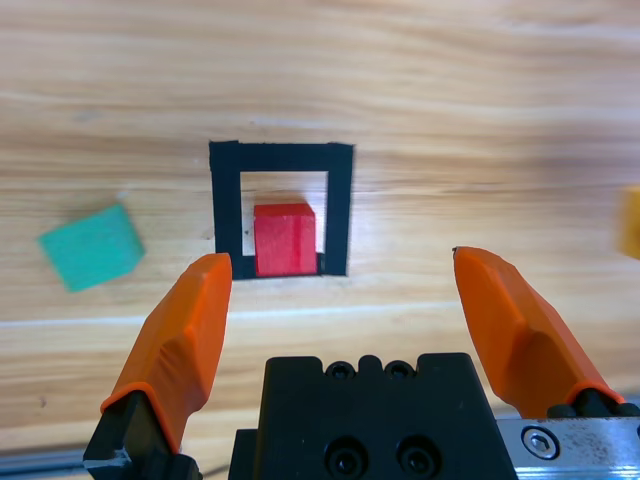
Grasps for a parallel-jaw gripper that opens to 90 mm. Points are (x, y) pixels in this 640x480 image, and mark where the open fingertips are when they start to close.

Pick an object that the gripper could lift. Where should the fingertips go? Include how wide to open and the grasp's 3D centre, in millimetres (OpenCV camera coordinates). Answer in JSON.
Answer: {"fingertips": [[80, 189], [130, 285]], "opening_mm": 73, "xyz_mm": [-145, -2, 267]}

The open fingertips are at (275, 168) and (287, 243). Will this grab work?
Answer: No

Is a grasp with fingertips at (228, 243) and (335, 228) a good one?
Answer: Yes

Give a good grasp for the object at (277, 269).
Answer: [[239, 233], [323, 231]]

